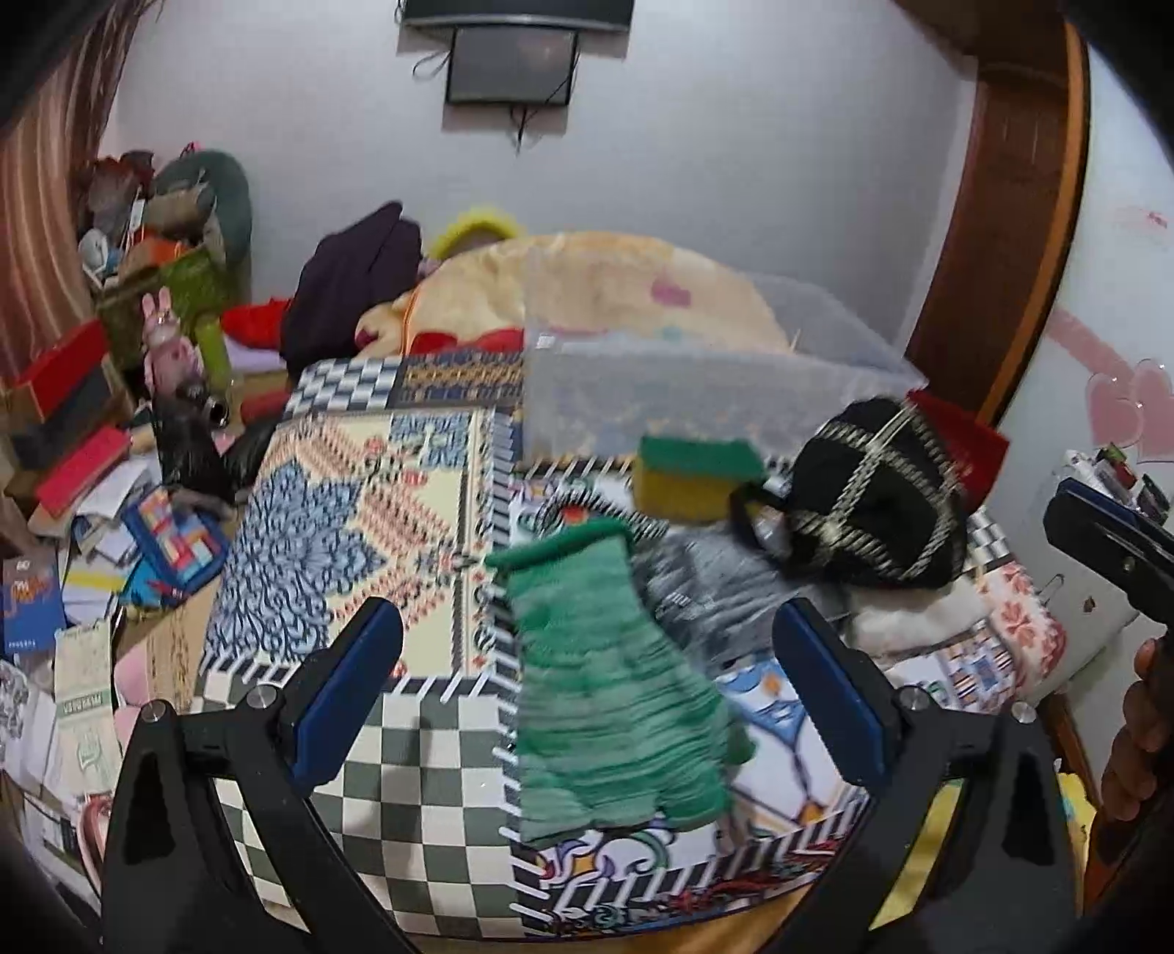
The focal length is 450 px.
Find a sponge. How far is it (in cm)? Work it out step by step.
Location: (682, 481)
Edges: (633, 478), (745, 483)
Apparent size = √((745 - 633)² + (483 - 478)²) = 112 px
True size ≈ 5.4 cm
Distance from the camera = focal length × true size / apparent size = 450 × 5.4 / 112 = 21.7 cm
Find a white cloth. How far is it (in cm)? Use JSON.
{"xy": [890, 621], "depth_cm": 16.2}
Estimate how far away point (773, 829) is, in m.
0.115
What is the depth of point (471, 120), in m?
1.119
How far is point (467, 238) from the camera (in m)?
1.391
